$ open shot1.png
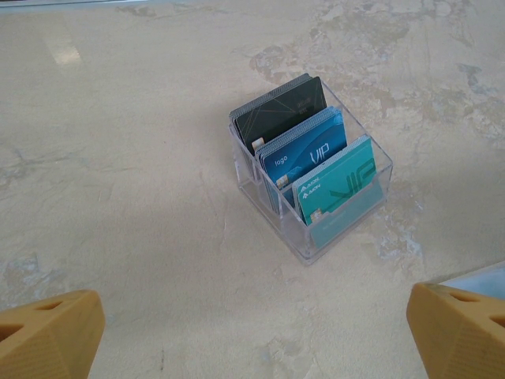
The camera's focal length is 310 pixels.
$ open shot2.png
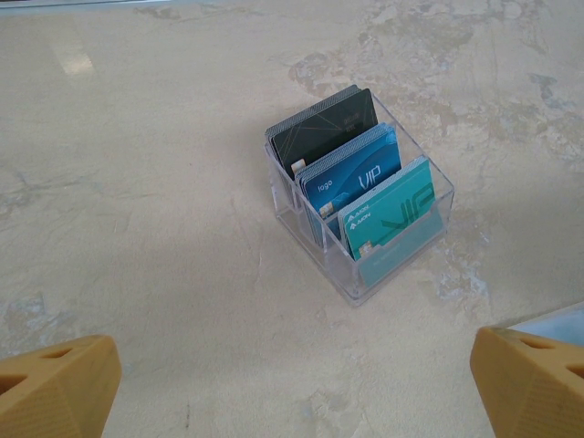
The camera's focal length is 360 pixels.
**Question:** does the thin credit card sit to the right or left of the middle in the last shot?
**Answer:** right

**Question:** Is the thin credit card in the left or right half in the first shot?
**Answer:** right

